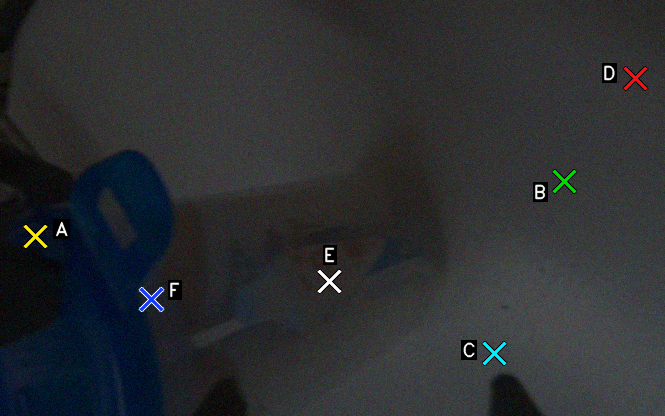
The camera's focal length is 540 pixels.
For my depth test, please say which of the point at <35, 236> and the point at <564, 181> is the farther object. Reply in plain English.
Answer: The point at <564, 181> sits farther back.
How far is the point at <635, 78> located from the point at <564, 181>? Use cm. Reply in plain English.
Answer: I'd say 4.2 cm.
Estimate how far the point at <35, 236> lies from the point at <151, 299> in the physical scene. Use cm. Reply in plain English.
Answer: approx 3.7 cm
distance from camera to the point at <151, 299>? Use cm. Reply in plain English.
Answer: The depth is 14.0 cm.
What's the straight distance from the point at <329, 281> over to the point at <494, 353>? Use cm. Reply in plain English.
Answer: About 8.0 cm apart.
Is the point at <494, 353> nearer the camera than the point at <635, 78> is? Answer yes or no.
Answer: No.
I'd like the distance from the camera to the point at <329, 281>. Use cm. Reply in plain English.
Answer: It's roughly 19.4 cm from the lens.
